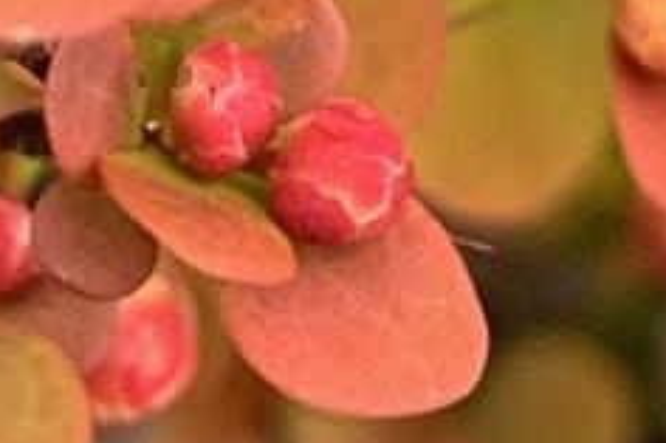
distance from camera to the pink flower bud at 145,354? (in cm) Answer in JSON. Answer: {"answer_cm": 21.7}
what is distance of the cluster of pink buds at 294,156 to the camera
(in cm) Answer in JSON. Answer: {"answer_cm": 19.8}
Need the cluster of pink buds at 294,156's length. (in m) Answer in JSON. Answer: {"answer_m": 0.012}
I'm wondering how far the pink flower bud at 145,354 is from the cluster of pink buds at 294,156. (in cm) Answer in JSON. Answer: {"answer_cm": 2.3}
